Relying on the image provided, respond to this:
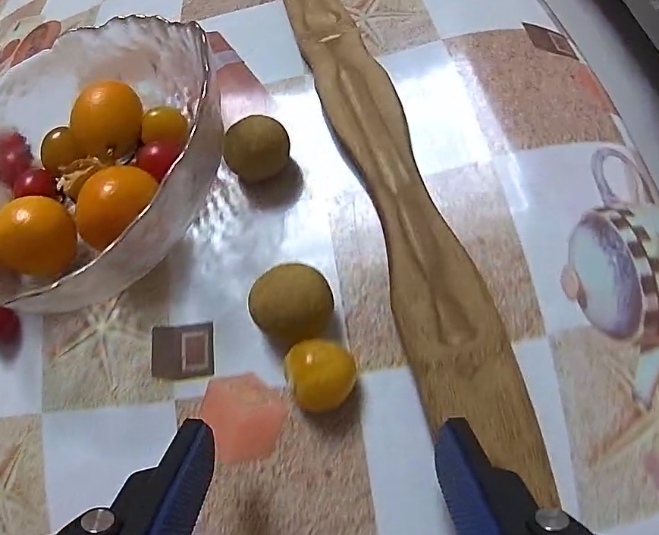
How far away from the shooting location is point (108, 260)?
4.98 inches

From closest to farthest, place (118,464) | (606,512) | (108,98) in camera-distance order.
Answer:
1. (606,512)
2. (118,464)
3. (108,98)

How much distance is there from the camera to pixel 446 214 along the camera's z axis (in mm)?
156

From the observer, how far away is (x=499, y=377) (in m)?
0.130

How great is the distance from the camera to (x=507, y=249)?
0.147 meters

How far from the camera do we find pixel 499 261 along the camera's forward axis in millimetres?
146

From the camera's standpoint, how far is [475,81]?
0.571ft

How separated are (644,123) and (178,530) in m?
0.986

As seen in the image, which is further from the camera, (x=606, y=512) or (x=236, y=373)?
(x=236, y=373)

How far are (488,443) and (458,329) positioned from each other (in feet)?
0.117

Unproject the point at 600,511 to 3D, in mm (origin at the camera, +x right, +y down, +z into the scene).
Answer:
(85, 73, 112)

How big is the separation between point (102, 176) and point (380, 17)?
5.67 inches

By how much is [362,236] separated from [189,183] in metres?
0.062

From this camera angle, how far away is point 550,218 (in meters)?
0.147

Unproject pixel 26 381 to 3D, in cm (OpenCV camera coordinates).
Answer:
(-12.7, 4.5, 16.1)

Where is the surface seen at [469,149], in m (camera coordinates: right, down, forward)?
(0.051, -0.044, 0.164)

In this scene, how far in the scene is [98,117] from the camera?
165 millimetres

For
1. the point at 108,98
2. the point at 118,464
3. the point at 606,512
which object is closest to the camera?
the point at 606,512

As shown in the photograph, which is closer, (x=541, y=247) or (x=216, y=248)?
(x=541, y=247)

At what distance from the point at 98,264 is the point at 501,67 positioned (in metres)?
0.169

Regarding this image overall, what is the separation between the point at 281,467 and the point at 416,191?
0.102 metres

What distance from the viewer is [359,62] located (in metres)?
0.183

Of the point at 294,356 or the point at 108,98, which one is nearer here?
the point at 294,356
